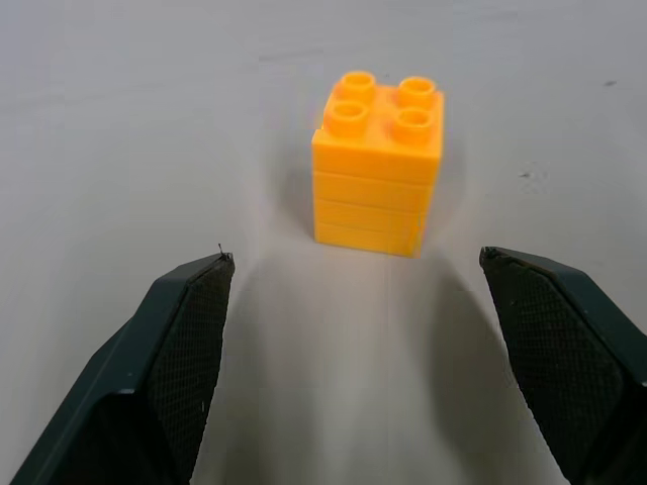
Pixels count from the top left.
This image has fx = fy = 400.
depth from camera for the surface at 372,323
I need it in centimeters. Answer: about 10.7 cm
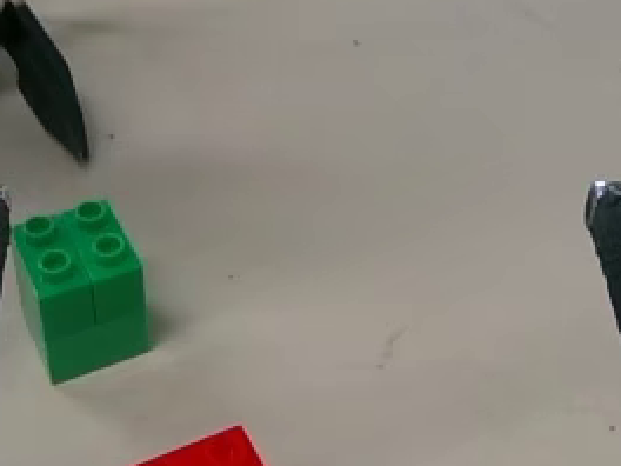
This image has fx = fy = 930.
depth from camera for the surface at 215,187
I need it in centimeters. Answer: about 32.7 cm
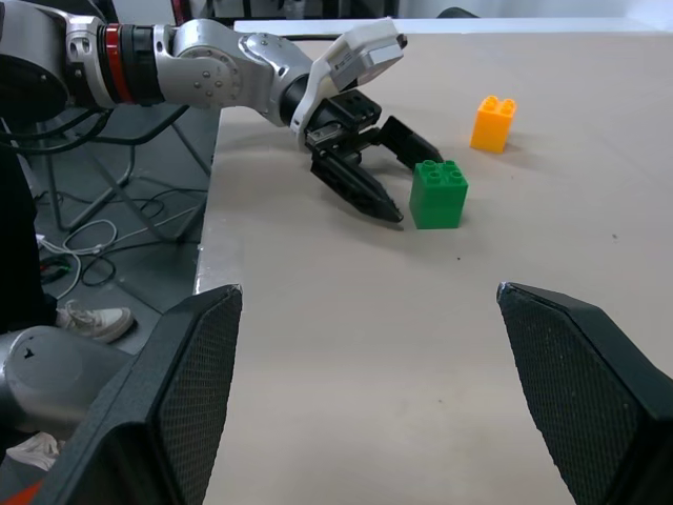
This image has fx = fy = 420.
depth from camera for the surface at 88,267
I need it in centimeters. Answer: about 134.2 cm
